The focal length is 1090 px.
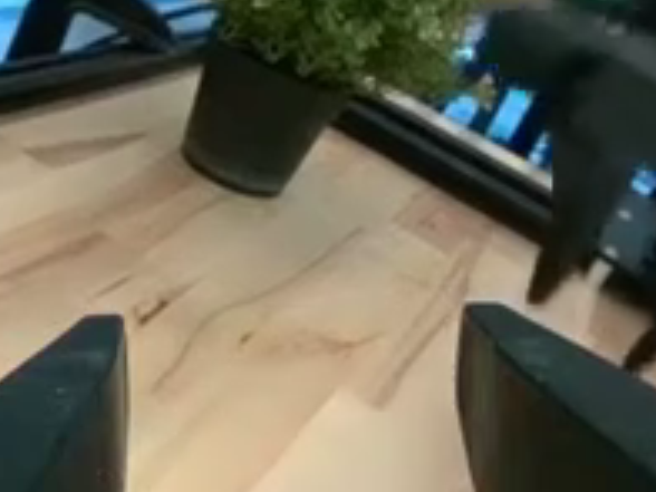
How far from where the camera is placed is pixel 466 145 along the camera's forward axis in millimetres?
837

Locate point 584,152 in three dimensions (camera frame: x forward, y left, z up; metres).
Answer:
(0.417, -0.093, 0.036)

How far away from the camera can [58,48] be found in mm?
699

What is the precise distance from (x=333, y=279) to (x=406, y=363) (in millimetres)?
68

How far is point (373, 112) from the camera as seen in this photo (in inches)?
32.23

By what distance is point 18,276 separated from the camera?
440 mm

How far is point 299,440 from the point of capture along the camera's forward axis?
1.432ft

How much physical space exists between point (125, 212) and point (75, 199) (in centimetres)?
2.6

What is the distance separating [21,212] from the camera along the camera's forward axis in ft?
1.589

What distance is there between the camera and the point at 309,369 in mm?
486

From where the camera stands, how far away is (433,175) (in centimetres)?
80.3

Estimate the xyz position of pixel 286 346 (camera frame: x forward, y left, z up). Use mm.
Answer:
(494, 21, -44)

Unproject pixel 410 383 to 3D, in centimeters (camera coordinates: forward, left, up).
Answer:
(51.7, -3.5, -6.3)

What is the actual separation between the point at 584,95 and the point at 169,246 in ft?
0.720

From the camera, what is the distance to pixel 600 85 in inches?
15.06
